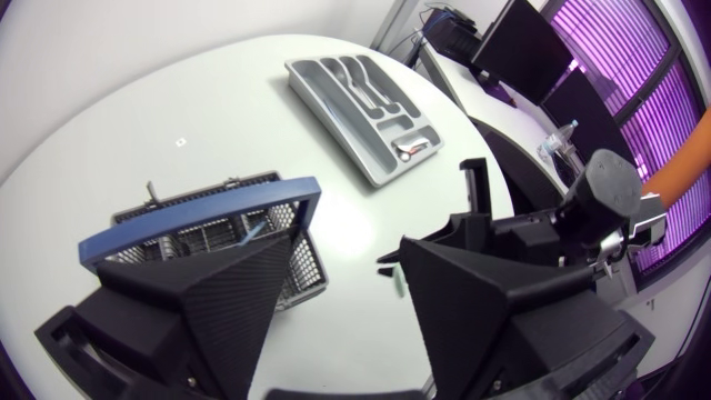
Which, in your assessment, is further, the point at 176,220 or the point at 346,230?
the point at 346,230

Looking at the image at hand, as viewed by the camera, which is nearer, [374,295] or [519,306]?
[519,306]

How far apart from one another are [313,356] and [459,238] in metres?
0.272

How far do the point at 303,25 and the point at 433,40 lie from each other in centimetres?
73.6

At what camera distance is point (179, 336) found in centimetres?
3.5

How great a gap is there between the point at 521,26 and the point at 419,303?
1.306 meters

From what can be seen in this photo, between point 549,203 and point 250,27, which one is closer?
point 250,27

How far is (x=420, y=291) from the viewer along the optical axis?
8.5cm

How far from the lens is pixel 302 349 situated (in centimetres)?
29.4

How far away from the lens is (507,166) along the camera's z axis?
6.544ft

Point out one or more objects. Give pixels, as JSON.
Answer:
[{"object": "basket", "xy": [210, 229]}, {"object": "grey drawer organizer", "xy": [361, 106]}]

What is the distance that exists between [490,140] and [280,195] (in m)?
2.306

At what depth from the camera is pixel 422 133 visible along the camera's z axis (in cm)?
64.0

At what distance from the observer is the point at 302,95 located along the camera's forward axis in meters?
0.539

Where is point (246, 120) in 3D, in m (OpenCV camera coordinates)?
(-0.199, -0.122, 0.470)

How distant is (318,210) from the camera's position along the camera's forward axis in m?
0.424

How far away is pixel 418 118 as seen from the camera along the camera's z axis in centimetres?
61.4

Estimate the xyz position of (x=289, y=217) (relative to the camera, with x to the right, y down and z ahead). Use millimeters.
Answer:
(-66, 43, 294)
